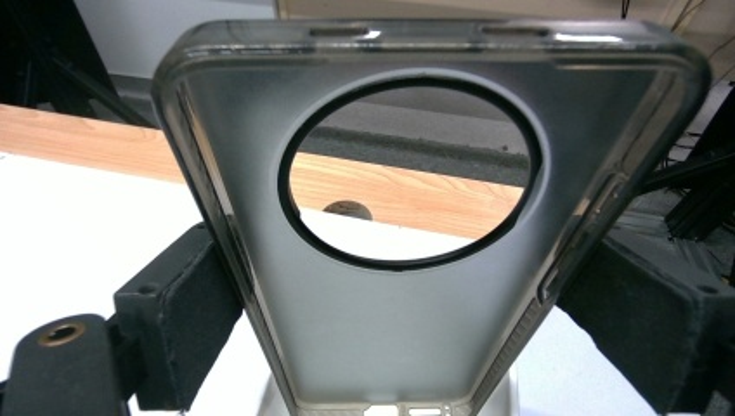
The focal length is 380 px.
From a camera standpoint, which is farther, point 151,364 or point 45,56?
point 45,56

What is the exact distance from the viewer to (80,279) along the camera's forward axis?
283 millimetres

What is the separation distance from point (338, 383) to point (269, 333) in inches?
1.99

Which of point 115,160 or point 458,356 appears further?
point 115,160

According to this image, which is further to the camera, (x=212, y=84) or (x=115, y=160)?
(x=115, y=160)

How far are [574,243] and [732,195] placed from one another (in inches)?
57.30

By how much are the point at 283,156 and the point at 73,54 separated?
63.84 inches

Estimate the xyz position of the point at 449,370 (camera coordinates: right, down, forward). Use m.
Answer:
(0.027, 0.053, 0.123)

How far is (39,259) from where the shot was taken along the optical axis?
296 millimetres

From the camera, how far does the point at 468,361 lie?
118mm

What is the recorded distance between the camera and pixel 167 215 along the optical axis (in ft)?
1.084

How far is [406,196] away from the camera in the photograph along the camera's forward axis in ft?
1.236

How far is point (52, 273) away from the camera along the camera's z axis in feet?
0.941

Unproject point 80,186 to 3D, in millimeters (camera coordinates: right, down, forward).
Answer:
(-271, -20, 354)

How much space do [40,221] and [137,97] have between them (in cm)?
138.8

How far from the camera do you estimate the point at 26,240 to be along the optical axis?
0.309 metres

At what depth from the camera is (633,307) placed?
0.072 metres
